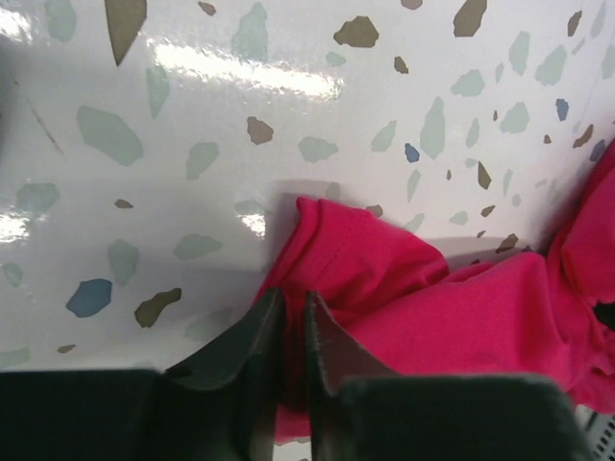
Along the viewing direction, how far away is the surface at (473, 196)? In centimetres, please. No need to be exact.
That's 20 cm.

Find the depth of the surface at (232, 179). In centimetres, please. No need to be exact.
The depth is 13 cm.

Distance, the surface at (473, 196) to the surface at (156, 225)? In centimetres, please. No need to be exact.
~16 cm

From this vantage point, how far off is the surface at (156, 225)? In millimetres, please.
Estimated at 128 mm.

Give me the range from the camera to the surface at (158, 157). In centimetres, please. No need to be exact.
It's about 12 cm away.

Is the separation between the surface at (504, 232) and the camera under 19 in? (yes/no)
Yes.

